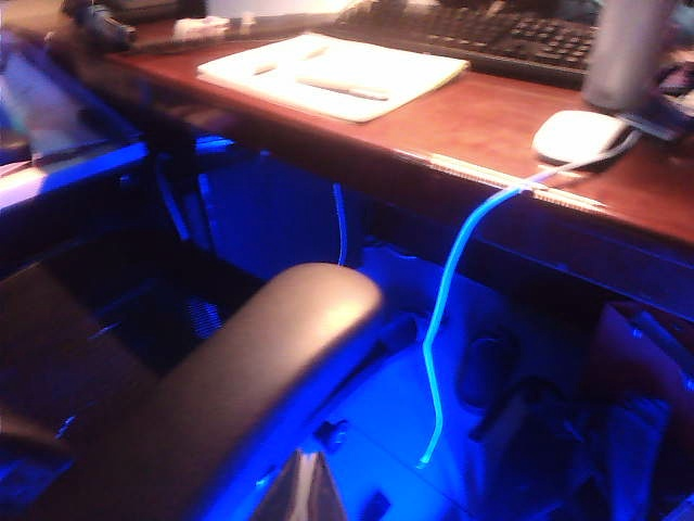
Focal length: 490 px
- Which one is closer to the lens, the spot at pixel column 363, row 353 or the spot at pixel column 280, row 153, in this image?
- The spot at pixel column 363, row 353 is in front.
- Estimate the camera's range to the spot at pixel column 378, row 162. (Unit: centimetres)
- It's roughly 47.5 cm from the lens.
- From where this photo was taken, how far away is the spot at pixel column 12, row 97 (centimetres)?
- Somewhere near 88.8 cm.
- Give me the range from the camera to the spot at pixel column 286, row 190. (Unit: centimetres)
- 139.2 cm, roughly.
